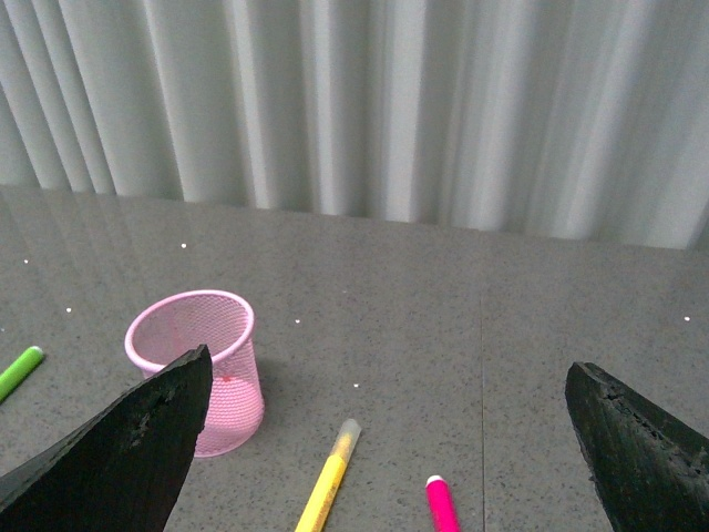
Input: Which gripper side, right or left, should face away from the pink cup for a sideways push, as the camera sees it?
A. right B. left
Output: A.
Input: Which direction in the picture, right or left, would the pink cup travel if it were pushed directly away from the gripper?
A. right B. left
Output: B.
